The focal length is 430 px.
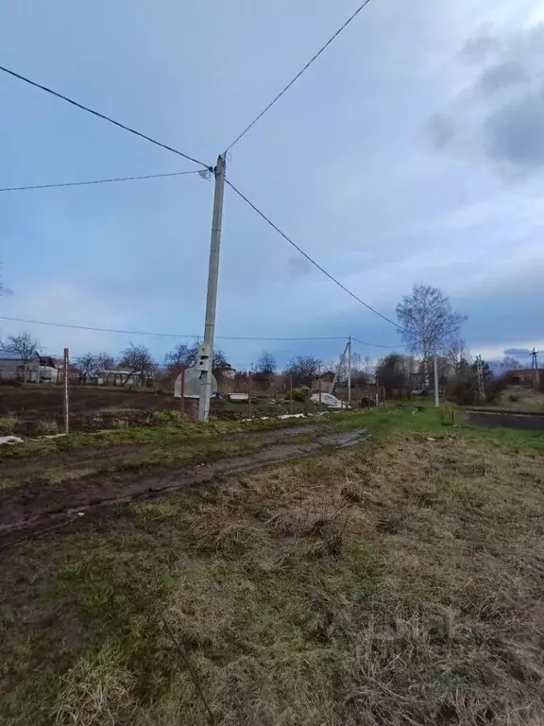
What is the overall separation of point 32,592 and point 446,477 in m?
6.22

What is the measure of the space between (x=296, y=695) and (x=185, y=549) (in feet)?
5.20

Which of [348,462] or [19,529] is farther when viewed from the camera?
[348,462]

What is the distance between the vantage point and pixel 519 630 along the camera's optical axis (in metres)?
2.62

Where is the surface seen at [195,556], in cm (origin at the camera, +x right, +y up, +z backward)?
(-59, -148, -328)

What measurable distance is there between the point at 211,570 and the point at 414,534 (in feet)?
7.34

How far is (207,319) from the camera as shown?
1073cm

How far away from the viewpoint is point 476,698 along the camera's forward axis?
203 cm

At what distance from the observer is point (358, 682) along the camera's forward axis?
2129 millimetres

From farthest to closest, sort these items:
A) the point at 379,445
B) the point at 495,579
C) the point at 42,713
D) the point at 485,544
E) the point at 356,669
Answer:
the point at 379,445 → the point at 485,544 → the point at 495,579 → the point at 356,669 → the point at 42,713

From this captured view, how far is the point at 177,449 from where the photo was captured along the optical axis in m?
7.02

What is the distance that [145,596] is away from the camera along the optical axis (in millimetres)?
2637

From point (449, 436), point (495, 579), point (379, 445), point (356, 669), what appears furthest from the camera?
point (449, 436)

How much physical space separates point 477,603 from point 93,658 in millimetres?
2425

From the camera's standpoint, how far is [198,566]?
10.1 feet

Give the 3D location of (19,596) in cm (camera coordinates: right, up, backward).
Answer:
(-149, -138, -253)

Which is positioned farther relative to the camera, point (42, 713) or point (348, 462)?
point (348, 462)

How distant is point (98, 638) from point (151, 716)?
570 millimetres

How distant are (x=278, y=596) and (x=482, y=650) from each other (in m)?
1.24

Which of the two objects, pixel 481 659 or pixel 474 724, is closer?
pixel 474 724

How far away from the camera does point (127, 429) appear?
8.62m

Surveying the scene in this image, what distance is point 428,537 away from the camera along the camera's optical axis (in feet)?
13.8

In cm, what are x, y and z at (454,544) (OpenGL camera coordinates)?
(173, -171, -405)
